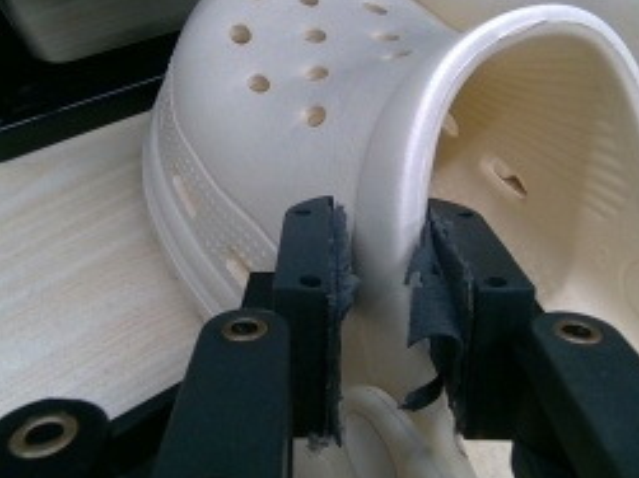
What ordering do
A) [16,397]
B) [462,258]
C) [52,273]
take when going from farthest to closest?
[52,273] → [16,397] → [462,258]

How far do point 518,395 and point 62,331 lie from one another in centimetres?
13.9

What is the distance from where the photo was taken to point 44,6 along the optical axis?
26.8 centimetres

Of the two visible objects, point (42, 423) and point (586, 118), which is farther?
point (586, 118)

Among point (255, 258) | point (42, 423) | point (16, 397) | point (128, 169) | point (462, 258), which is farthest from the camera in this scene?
point (128, 169)

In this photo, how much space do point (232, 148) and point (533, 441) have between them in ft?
0.33

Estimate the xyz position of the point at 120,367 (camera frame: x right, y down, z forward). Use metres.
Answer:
(-0.057, 0.037, 0.163)

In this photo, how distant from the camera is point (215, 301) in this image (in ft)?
0.50

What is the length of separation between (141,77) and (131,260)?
0.08 m

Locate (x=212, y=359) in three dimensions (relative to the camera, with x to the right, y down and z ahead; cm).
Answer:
(-1.3, 1.4, 6.6)

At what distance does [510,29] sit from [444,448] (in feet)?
0.25

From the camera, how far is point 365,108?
12.1 centimetres

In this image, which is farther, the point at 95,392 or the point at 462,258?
the point at 95,392

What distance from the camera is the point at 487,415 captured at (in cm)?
7.8

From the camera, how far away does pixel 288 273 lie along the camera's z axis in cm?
8.0

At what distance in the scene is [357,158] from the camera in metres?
0.11

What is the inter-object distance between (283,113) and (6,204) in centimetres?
11.4

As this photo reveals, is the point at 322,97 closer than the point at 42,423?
No

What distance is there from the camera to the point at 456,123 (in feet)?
0.57

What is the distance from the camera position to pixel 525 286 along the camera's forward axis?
7.5cm

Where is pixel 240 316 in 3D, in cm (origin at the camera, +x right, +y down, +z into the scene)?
(-1.0, 1.0, 7.3)

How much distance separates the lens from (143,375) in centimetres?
16.2

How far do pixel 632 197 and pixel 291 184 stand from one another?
0.272 ft
